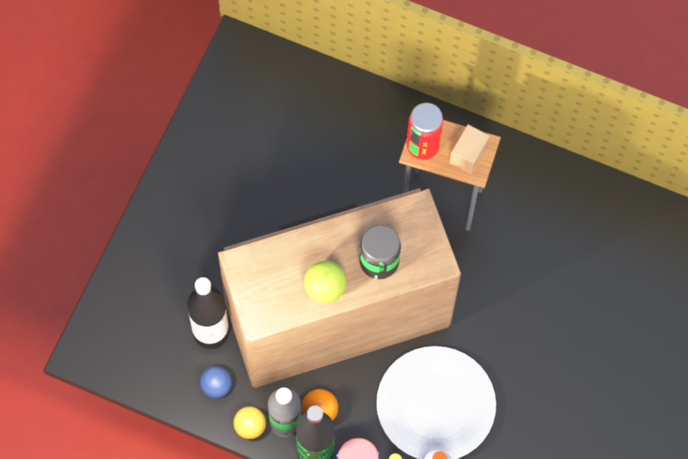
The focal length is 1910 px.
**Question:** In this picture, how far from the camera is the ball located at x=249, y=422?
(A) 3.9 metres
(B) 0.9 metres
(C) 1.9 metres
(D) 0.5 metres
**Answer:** A

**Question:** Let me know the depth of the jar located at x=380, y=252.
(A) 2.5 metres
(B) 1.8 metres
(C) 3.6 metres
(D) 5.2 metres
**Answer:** C

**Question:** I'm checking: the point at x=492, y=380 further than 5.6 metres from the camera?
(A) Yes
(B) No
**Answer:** B

